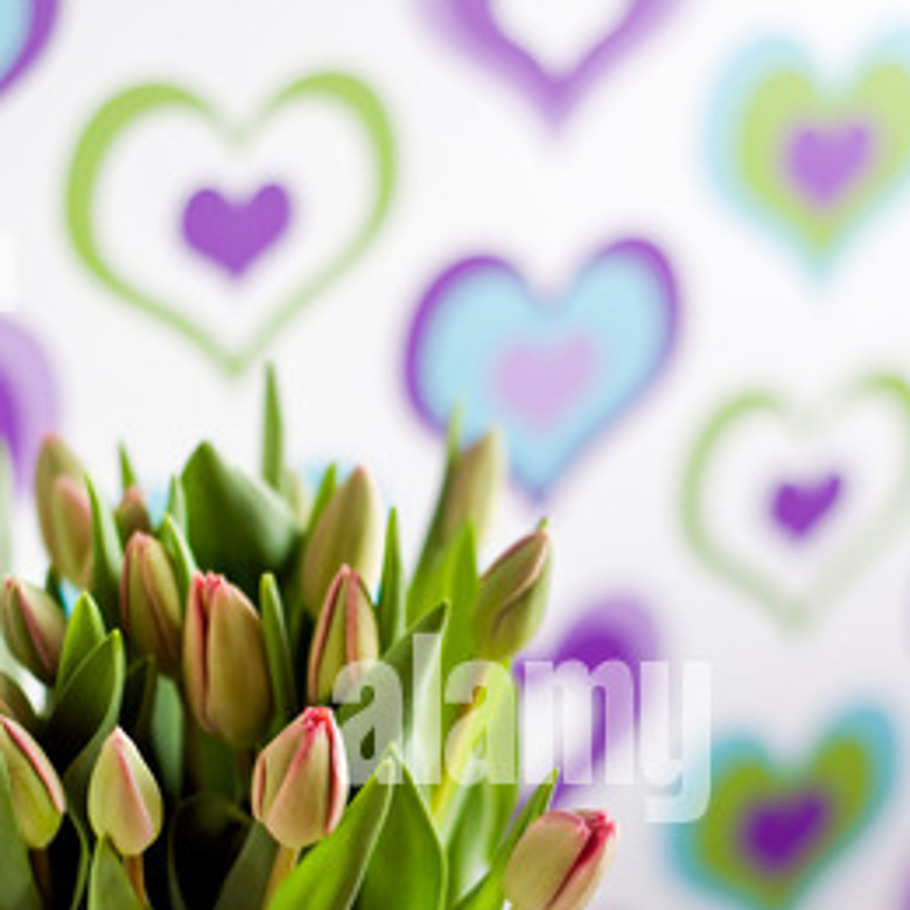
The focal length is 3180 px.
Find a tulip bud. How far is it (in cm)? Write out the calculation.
Position in the image: (225, 663)
Edges: (211, 575), (243, 750)
Size in the image = √((243 - 211)² + (750 - 575)²) = 178 px
Real size ≈ 4.8 cm
Distance = focal length · real size / size in the image = 3180 · 4.8 / 178 = 85.8 cm
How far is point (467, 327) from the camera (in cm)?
120.6
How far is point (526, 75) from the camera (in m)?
1.176
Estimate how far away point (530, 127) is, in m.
1.186
